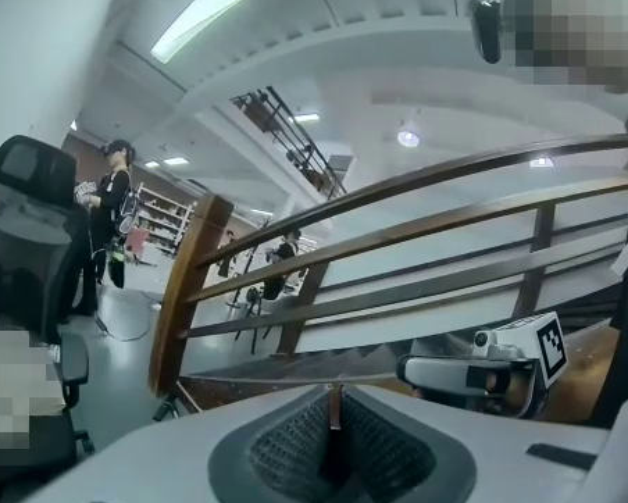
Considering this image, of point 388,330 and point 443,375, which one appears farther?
point 388,330

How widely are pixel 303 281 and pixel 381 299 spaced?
1.797m

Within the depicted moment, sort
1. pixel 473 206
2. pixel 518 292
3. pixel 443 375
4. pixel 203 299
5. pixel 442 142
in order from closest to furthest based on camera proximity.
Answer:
pixel 443 375 → pixel 473 206 → pixel 203 299 → pixel 518 292 → pixel 442 142

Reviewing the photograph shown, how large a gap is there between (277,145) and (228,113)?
1466mm

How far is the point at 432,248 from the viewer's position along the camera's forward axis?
1974 millimetres

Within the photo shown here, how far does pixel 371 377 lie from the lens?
0.640 metres

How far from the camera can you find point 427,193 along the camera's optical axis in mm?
2255

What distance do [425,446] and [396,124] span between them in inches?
226.76

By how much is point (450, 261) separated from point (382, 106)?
413.5cm

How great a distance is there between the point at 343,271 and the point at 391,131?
425.3 centimetres

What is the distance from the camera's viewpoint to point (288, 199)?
4.611 m

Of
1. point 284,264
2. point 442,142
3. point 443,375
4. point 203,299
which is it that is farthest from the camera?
point 442,142

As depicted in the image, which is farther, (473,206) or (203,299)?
(203,299)

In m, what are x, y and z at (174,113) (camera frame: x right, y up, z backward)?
(-2.195, 2.208, -2.788)

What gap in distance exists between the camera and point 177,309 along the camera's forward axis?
1092mm

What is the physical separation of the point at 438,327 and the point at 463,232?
39.64 inches

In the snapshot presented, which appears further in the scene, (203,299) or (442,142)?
(442,142)

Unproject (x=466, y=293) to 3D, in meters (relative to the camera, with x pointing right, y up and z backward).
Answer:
(1.457, -0.375, -1.696)

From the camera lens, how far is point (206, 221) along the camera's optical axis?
3.713 ft

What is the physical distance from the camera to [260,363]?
1750 millimetres

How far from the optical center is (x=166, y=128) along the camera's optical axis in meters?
3.517

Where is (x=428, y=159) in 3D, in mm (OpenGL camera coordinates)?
(2987, 2562, -5039)

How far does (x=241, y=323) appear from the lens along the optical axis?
865 mm
